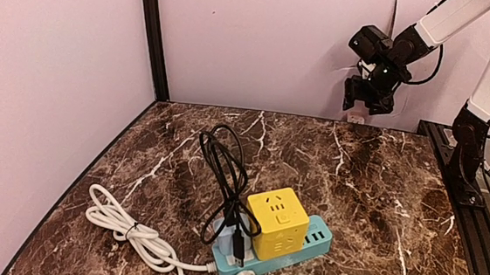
A gripper closing on the yellow socket cube at x=278, y=210 needs an opening of about 56 mm.
The teal power strip at x=319, y=235 appears at a camera distance of 396 mm.
The distance between the lens and the yellow socket cube at x=278, y=210 is 345 mm.
